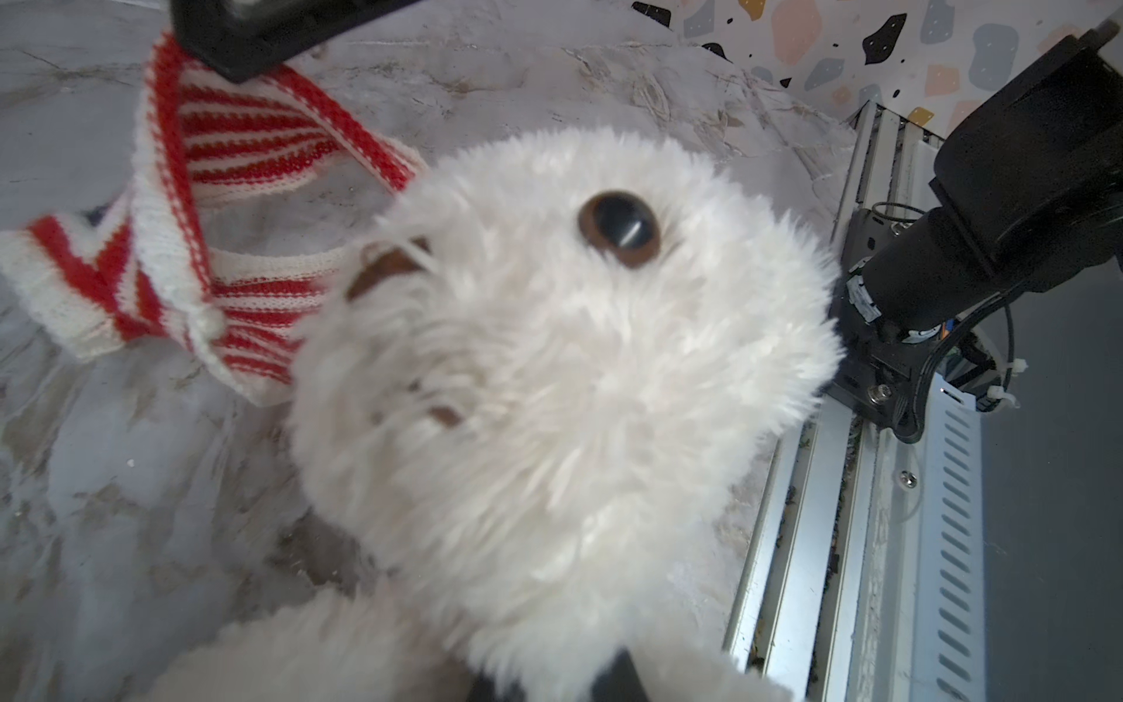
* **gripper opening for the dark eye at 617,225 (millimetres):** 14
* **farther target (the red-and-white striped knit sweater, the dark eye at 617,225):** red-and-white striped knit sweater
